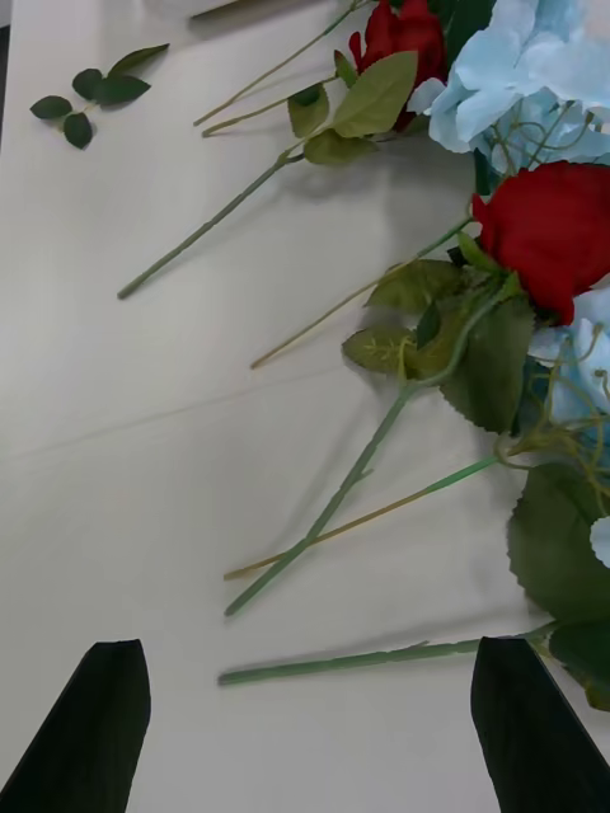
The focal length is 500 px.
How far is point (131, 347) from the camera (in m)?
0.38
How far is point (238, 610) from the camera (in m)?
0.29
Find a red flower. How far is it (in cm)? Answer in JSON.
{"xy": [558, 233], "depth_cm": 25.2}
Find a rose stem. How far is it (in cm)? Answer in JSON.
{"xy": [356, 473], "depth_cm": 30.5}
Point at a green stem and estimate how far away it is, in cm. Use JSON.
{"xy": [282, 159], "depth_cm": 42.0}
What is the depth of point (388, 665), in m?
0.26
